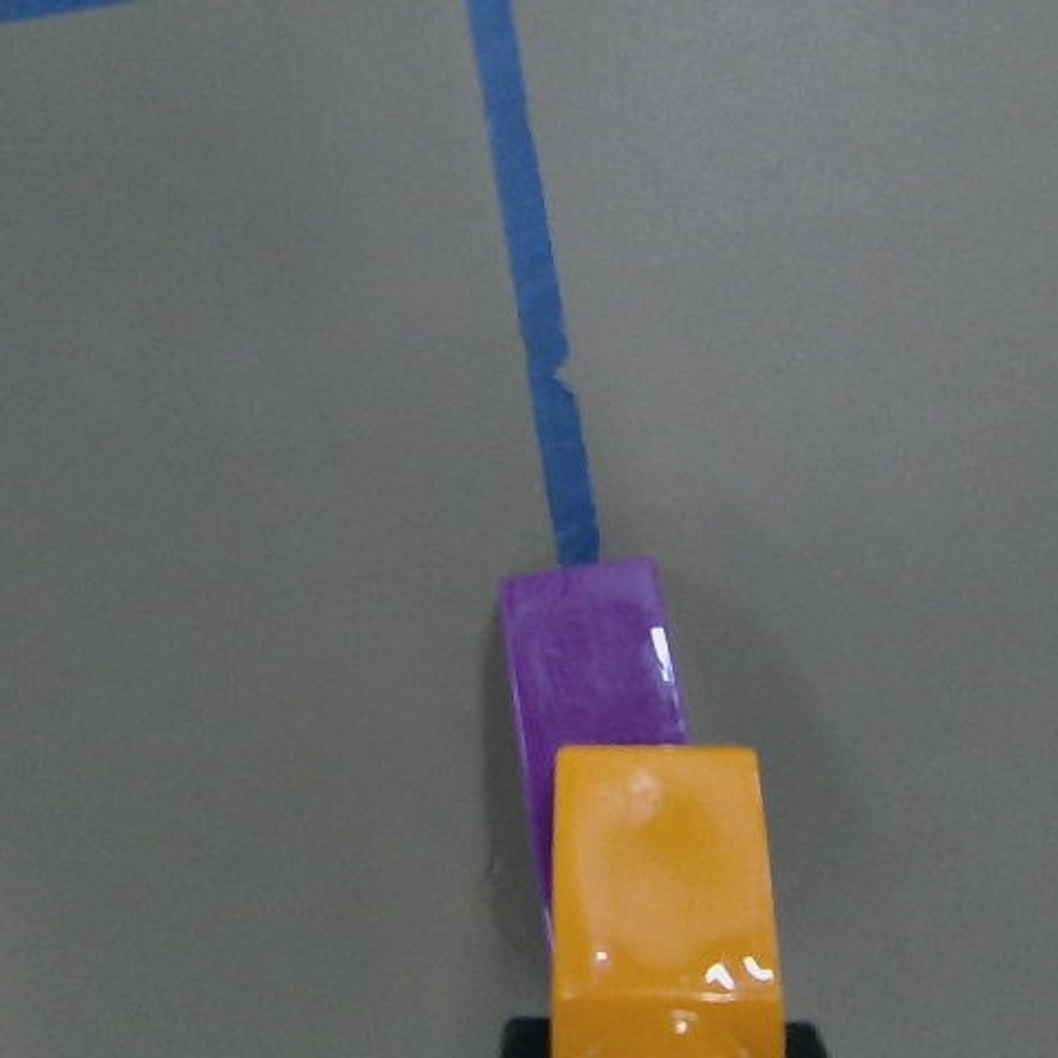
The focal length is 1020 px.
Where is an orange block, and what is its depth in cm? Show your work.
Pixel: (666, 968)
Edges: (554, 901), (770, 901)
Apparent size = 770 - 554 = 216 px
Physical size ≈ 3.0 cm
Distance = focal length × physical size / apparent size = 1020 × 3.0 / 216 = 14.2 cm
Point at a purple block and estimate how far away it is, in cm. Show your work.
Pixel: (591, 673)
Edges: (521, 744), (685, 721)
Apparent size = √((685 - 521)² + (744 - 721)²) = 166 px
Physical size ≈ 3.0 cm
Distance = focal length × physical size / apparent size = 1020 × 3.0 / 166 = 18.4 cm
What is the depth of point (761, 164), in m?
0.23
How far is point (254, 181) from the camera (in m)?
0.22
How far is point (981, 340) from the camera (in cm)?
22.3
